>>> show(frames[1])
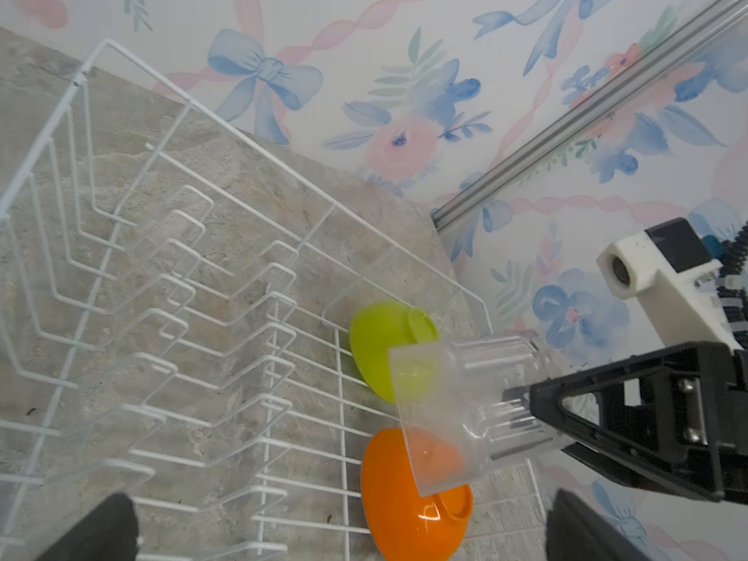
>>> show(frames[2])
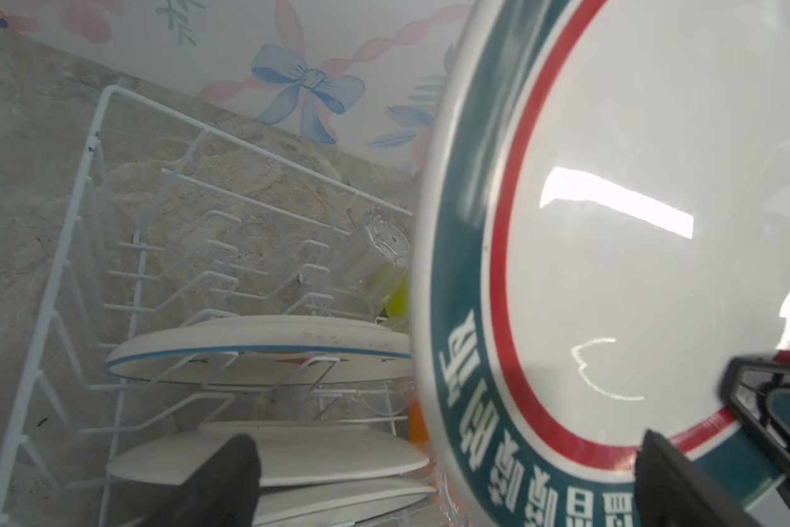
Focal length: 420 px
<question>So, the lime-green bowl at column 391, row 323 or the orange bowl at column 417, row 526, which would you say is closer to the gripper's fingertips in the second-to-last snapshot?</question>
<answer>The orange bowl.</answer>
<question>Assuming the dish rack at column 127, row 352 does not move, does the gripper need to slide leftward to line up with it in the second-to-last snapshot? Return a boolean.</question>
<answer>True</answer>
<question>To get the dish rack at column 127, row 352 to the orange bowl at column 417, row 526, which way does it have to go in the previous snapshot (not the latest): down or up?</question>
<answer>Down.</answer>
